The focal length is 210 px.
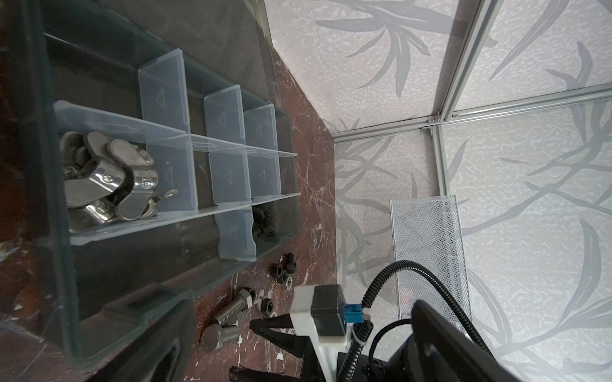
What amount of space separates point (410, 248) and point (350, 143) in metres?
0.428

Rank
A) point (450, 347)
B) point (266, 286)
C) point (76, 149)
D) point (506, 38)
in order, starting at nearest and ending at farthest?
point (450, 347) → point (76, 149) → point (266, 286) → point (506, 38)

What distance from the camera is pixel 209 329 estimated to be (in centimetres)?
23.9

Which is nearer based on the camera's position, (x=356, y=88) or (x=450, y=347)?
(x=450, y=347)

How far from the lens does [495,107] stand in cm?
68.2

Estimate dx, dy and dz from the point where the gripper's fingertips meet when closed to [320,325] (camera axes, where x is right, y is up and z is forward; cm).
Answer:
(1.4, -5.6, 8.7)

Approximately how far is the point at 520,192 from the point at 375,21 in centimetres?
64.2

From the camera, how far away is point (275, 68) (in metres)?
0.442

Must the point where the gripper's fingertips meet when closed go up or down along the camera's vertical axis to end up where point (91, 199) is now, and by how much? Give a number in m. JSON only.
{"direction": "up", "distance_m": 0.046}

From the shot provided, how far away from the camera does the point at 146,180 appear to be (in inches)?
6.33

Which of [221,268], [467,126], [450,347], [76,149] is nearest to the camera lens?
[450,347]

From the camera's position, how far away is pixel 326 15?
0.419 metres

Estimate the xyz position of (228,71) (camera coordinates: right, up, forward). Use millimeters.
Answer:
(-109, 158, 305)

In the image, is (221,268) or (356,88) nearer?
(221,268)

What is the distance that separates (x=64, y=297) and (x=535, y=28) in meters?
0.776

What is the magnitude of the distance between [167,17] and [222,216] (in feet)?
0.679

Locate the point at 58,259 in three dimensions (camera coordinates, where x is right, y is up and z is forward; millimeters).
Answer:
(-127, -34, 111)

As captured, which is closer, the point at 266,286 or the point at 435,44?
the point at 266,286

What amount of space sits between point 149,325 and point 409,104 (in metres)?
0.793

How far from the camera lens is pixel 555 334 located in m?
0.575

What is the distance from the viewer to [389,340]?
714mm

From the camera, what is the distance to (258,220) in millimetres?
321

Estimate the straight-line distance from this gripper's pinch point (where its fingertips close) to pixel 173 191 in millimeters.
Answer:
139

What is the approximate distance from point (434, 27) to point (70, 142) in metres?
0.595

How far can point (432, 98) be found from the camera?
67.0 centimetres

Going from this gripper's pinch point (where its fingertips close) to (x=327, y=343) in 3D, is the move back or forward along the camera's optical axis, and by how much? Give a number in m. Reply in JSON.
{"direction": "forward", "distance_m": 0.091}

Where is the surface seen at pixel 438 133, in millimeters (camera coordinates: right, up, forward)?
(455, 181, 733)
